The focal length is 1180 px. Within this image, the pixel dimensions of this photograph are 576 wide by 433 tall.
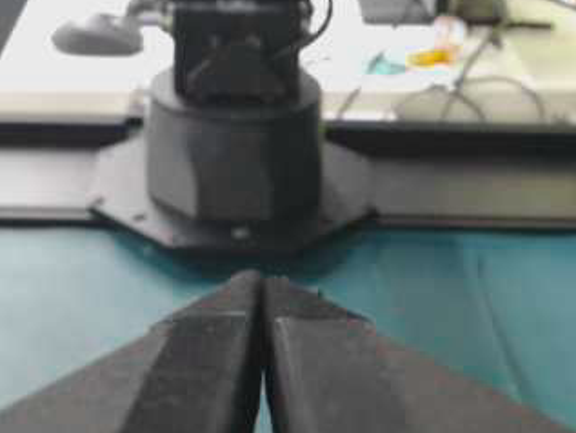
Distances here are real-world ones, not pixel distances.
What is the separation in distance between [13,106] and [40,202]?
329 mm

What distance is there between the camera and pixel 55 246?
0.795 m

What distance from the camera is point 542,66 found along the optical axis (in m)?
1.226

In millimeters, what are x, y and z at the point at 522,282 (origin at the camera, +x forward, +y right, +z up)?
(779, 154, -44)

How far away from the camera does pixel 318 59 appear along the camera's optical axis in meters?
1.229

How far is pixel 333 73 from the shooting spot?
119.3cm

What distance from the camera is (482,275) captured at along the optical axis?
784 millimetres

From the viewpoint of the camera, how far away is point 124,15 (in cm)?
131.4

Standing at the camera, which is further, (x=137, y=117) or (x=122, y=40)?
(x=122, y=40)

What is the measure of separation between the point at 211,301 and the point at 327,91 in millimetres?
1021

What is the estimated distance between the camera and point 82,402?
10.4 cm

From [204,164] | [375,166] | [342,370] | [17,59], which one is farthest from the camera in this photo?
[17,59]

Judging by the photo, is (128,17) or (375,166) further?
(128,17)

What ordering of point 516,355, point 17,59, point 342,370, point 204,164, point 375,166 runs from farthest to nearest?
point 17,59 > point 375,166 > point 204,164 > point 516,355 > point 342,370

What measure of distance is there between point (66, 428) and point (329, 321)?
0.128 feet

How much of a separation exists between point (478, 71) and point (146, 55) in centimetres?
34.4

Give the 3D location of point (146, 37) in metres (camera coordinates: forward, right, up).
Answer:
(1.273, -0.152, 0.192)

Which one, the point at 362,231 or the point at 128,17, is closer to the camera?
the point at 362,231

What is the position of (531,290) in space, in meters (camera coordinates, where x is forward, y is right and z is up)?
(0.770, 0.158, -0.048)

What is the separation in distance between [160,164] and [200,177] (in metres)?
0.037

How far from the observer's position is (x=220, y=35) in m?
0.790

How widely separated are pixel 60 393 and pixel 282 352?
2.7 cm

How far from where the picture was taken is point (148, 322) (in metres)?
0.715
